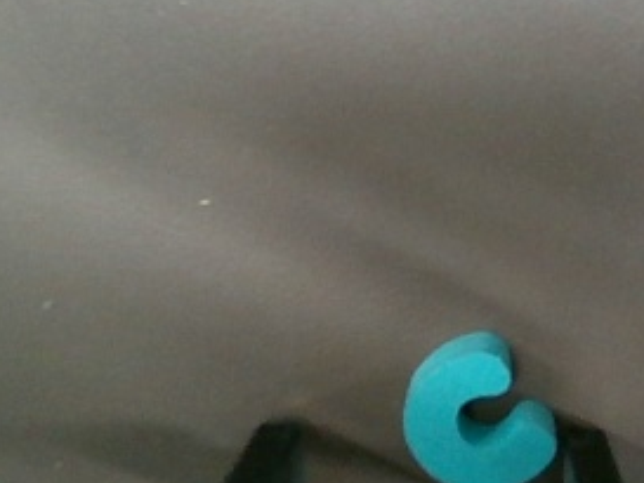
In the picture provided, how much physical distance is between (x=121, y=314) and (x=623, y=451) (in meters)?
0.087

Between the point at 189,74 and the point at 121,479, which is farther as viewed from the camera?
the point at 121,479

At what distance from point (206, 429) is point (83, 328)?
1.05 inches

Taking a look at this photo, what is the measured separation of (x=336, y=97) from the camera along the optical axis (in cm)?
14.2

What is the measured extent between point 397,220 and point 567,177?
0.091ft

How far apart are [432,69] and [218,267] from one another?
4.8 cm

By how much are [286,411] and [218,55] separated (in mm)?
61

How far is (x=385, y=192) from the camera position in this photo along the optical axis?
145mm

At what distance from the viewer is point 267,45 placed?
14.2 cm

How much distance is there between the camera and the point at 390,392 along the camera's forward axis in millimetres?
157

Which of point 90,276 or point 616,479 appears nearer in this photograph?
point 616,479

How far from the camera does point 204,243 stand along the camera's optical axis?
0.155 metres

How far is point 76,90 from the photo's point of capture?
0.495ft

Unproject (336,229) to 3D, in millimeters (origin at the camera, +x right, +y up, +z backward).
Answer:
(3, 2, -149)

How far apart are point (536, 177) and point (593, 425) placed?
0.044 m

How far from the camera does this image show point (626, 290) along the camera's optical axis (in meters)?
0.142

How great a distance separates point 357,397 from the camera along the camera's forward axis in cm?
15.8

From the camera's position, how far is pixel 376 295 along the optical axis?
5.97 inches

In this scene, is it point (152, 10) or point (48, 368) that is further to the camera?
point (48, 368)

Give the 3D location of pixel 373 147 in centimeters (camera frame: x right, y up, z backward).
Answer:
(0.8, 1.5, -14.3)

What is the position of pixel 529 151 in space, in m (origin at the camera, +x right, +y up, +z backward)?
(0.032, 0.014, -0.138)
